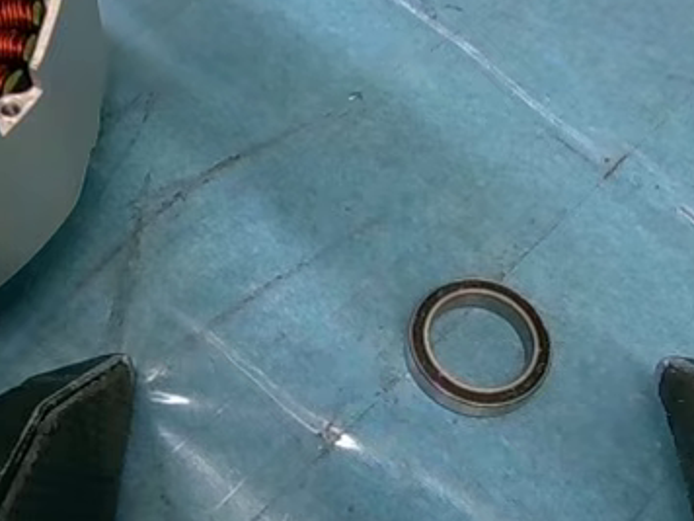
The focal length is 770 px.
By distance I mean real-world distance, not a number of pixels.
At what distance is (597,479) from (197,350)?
0.06m

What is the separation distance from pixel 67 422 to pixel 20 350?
0.03m

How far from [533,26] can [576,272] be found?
0.06 metres

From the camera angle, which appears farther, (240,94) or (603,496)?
(240,94)

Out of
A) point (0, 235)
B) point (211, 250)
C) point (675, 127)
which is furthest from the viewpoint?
point (675, 127)

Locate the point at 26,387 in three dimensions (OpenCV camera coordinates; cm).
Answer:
(-3.4, 1.3, 7.9)

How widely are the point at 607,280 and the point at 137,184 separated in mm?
74

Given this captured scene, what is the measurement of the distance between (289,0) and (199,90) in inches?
1.15

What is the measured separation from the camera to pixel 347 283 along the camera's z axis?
0.11 meters

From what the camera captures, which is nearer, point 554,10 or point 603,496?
point 603,496

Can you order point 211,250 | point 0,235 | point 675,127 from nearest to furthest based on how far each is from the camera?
point 0,235, point 211,250, point 675,127

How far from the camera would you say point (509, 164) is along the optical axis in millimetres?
130

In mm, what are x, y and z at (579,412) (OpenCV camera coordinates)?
(32, 21, 106)

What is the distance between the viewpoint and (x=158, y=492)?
0.09m

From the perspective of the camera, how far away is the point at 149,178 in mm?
120

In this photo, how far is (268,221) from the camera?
0.12m

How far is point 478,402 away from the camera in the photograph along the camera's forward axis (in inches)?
4.05

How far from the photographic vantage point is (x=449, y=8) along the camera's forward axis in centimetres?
15.1

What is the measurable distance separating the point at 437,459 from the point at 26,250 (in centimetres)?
5.9

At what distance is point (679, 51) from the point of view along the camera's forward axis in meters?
0.15

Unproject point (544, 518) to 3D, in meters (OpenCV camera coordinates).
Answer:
(0.025, 0.033, 0.097)

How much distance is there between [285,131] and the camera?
0.421ft
